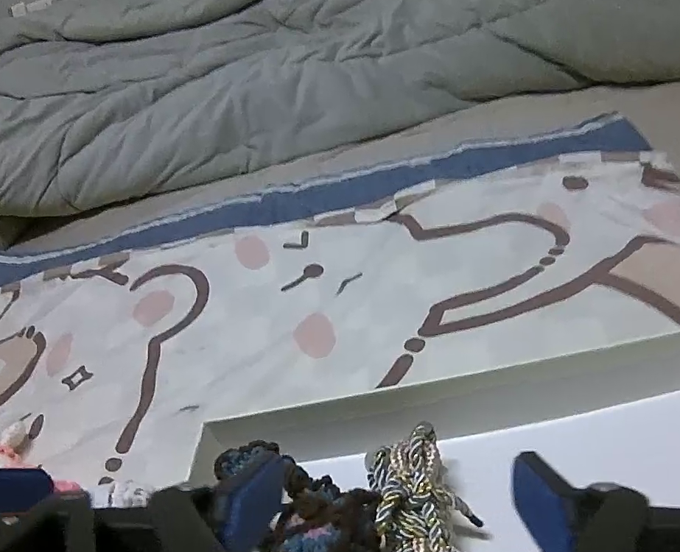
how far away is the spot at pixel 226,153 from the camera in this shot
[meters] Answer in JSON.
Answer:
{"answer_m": 0.685}
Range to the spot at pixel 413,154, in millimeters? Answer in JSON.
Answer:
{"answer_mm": 600}
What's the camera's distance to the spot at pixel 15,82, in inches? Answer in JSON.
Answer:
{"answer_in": 30.4}
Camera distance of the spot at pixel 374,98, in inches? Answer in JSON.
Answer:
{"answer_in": 25.8}
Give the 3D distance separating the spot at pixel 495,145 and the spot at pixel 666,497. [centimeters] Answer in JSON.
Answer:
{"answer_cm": 41.8}
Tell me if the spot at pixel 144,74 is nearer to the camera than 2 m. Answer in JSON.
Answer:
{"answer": true}
